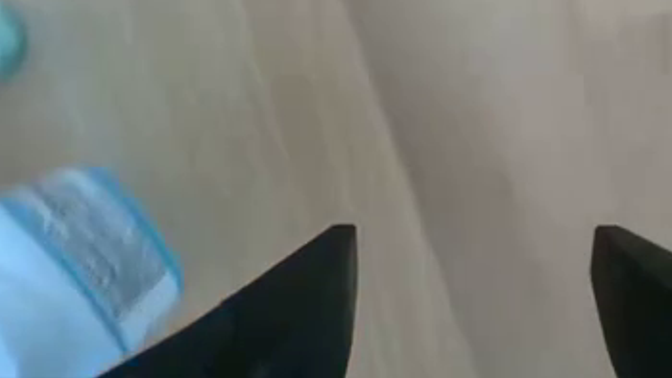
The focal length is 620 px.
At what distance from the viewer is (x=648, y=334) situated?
8.5 centimetres

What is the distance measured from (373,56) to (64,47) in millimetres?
99

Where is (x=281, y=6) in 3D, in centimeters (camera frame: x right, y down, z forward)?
(-1.5, -5.3, 18.3)

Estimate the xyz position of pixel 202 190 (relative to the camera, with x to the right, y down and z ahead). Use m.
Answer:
(-0.038, 0.000, 0.193)

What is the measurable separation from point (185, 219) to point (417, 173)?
87mm

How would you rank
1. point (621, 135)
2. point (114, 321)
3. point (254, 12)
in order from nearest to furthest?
point (114, 321)
point (254, 12)
point (621, 135)

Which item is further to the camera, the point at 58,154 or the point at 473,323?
the point at 473,323

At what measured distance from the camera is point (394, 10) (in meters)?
0.225

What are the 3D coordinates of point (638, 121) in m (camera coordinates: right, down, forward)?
(0.119, -0.026, 0.231)

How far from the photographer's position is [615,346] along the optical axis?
0.318 feet

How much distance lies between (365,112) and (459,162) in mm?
62

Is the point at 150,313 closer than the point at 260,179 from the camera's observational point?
Yes

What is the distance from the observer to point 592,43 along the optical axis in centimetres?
22.6

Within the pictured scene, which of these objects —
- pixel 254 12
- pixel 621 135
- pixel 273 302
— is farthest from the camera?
pixel 621 135

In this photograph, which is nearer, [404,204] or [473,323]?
[404,204]

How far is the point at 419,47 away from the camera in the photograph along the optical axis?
0.227 m

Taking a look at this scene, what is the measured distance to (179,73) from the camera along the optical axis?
0.187 m

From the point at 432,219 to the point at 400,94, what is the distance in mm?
49

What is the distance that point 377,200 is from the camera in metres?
0.193

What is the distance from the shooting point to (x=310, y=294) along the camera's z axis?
0.077 metres

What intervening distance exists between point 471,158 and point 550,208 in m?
0.038

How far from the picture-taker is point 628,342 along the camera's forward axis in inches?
3.59

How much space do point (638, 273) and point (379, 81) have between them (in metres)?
0.155
